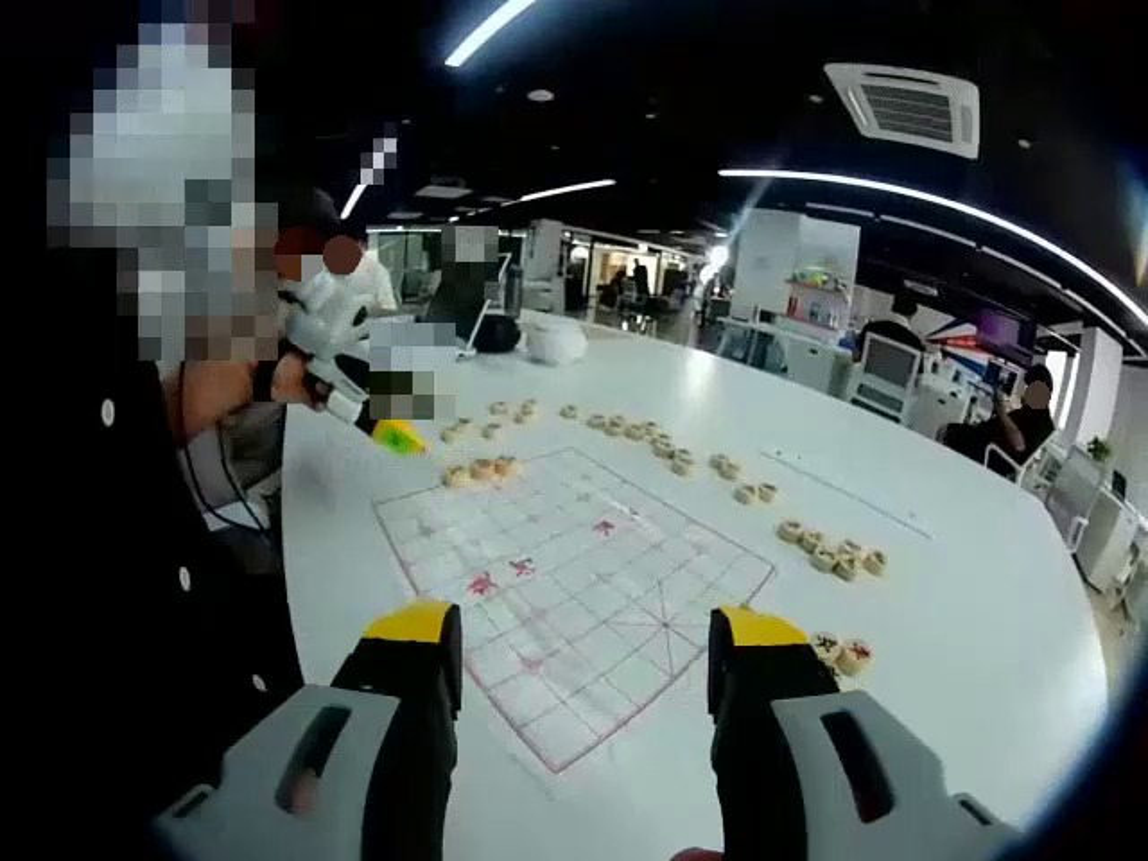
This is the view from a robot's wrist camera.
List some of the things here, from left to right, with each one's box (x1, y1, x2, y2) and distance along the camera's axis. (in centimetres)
1. paper chess board: [375, 448, 775, 773], 25.2 cm
2. white office chair: [847, 334, 922, 423], 197.7 cm

